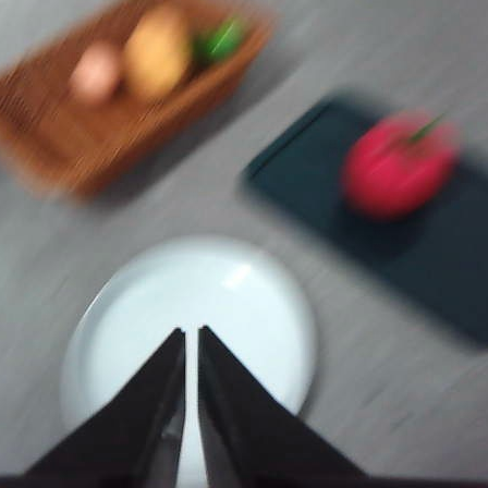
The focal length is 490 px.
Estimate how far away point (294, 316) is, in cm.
39.2
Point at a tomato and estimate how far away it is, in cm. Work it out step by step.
Pixel: (398, 166)
Edge pixels: (365, 133), (431, 198)
Size in the image = sqrt((431 - 365)^2 + (198 - 133)^2) = 93 px
True size: about 7.6 cm
Depth = focal length * true size / size in the image = 490 * 7.6 / 93 = 40.0 cm
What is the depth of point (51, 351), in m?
0.41
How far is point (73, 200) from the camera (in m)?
0.51
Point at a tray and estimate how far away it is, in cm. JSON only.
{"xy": [464, 248], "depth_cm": 41.4}
